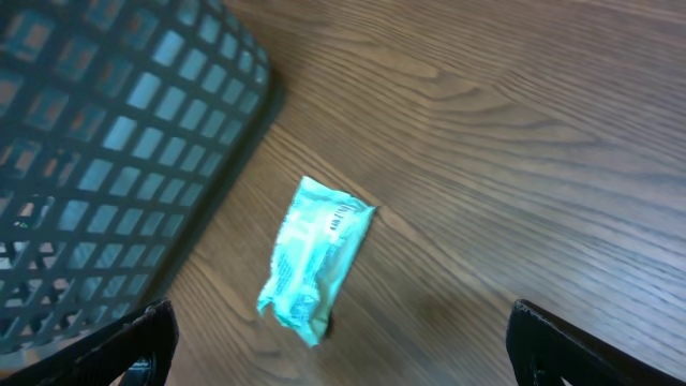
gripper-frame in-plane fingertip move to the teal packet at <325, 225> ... left 1 in, then down 3 in
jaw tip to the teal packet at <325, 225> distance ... 8 in
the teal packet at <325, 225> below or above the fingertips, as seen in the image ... above
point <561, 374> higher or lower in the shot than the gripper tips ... lower
